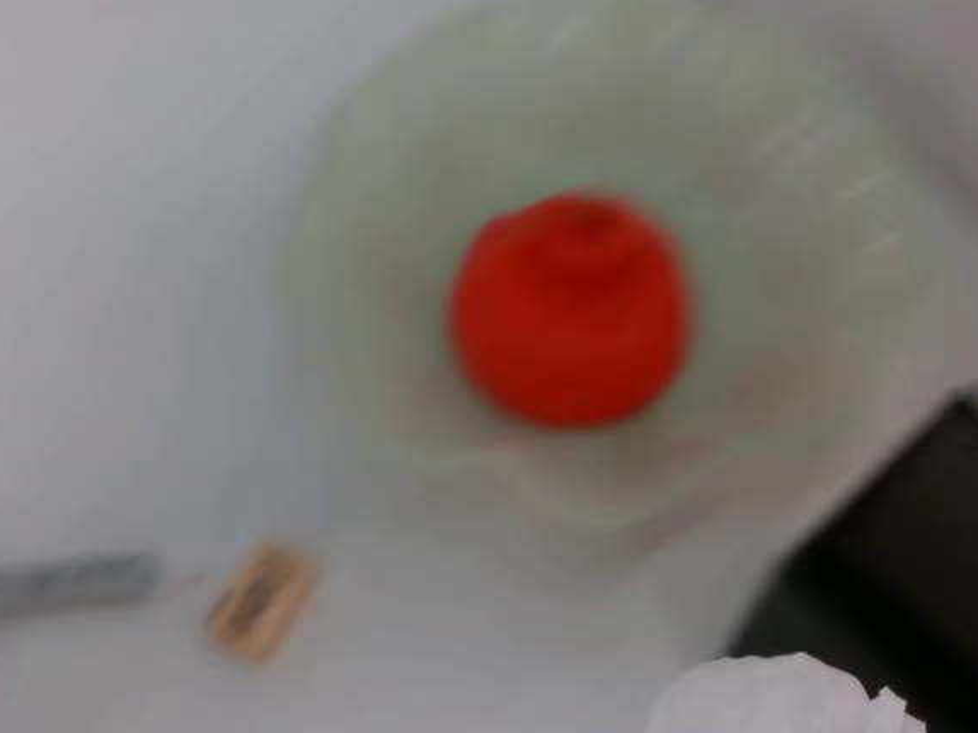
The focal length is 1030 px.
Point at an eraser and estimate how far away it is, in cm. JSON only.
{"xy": [263, 602], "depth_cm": 32.7}
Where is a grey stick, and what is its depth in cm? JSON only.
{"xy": [57, 585], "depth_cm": 33.7}
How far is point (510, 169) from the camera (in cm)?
40.9
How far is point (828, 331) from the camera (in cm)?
38.3
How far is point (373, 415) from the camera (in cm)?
37.3
